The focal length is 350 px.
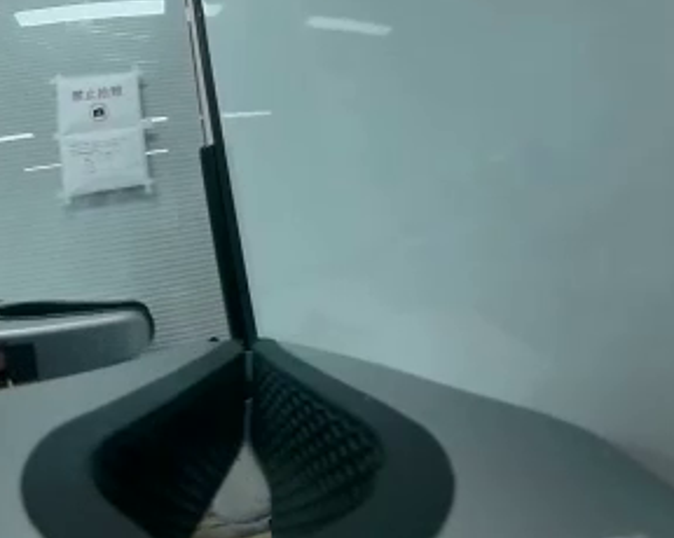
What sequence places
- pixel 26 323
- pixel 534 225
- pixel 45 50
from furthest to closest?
pixel 45 50
pixel 26 323
pixel 534 225

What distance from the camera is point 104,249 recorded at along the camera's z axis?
3.444 feet

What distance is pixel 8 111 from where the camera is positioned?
2.669 ft

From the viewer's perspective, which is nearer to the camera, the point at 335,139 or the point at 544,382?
the point at 544,382

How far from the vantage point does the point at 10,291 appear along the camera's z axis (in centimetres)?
91.8

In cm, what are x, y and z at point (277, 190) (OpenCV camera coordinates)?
(-3.3, -4.4, 19.5)

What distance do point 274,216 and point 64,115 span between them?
1232mm

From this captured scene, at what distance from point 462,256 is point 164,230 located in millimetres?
1217

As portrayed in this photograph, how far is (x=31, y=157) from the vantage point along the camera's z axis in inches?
34.83

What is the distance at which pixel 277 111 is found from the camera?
0.170 meters

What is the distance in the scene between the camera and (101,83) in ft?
3.110

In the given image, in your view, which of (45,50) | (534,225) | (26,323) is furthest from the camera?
(45,50)

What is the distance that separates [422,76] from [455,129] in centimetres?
1.9

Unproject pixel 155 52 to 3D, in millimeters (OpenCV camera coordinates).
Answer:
(-655, -788, 1023)

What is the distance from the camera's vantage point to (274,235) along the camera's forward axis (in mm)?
213

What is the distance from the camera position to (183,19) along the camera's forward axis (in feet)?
3.446

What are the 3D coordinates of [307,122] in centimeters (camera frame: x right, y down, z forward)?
(-1.2, -6.5, 15.0)

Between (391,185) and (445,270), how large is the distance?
0.107 feet

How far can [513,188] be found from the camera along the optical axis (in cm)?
8.3

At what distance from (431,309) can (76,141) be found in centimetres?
130.3

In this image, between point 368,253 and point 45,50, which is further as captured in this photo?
point 45,50

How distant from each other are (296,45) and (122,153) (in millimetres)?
1176
